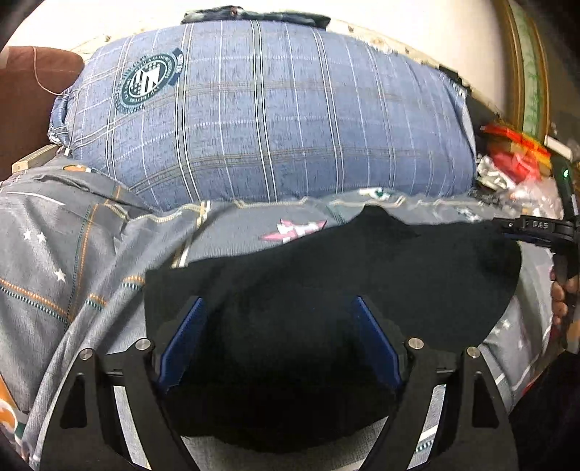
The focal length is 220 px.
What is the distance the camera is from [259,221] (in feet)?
1.101

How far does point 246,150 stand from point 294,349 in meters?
0.360

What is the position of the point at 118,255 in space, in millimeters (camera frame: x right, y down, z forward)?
(-212, 24, 239)

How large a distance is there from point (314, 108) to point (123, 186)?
41.3 cm

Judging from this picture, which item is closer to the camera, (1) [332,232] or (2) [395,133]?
(1) [332,232]

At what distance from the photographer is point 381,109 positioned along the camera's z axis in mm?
437

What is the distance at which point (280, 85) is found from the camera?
0.377 meters

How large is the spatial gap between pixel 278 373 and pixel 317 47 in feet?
1.934

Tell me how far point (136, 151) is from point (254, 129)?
23.4 centimetres

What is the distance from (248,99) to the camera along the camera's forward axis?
0.371 m

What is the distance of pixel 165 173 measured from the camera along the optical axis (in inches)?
14.51

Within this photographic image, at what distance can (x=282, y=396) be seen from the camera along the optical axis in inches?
4.32

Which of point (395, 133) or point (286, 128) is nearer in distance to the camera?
point (286, 128)

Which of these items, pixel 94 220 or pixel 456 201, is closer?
pixel 94 220

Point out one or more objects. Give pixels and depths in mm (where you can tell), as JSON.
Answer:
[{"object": "big blue plaid pillow", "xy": [272, 120], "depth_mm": 392}, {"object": "black pants", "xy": [326, 283], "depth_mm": 182}, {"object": "grey patterned bedsheet", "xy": [73, 261]}, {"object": "brown cushion", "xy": [25, 94]}]

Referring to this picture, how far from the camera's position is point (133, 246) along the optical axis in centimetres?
26.1

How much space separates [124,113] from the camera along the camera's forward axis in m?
0.313

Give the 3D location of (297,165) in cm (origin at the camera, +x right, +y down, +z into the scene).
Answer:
(3.6, -14.3, 42.7)
